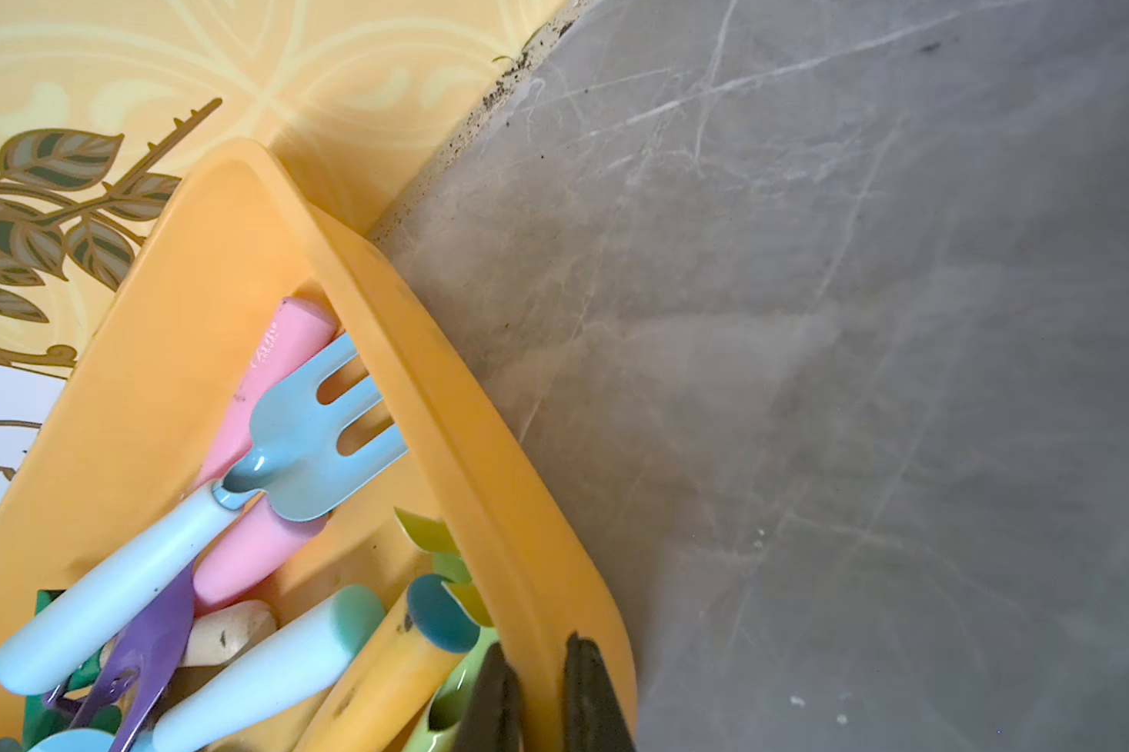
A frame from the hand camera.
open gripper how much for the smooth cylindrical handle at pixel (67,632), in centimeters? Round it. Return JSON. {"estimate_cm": 2}
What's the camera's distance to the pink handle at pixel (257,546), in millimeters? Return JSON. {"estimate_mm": 201}
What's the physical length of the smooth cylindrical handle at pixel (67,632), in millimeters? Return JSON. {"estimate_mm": 102}
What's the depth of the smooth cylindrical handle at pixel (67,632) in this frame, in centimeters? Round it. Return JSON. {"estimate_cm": 19}
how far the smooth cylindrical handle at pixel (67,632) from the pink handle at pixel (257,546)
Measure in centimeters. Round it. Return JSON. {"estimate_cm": 7}
